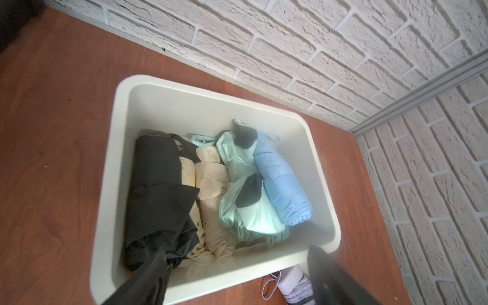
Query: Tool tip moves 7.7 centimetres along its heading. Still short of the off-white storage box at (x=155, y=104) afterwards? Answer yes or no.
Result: yes
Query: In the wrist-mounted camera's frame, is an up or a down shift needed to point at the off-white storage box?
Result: up
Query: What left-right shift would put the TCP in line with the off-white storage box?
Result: 11.0 centimetres to the left
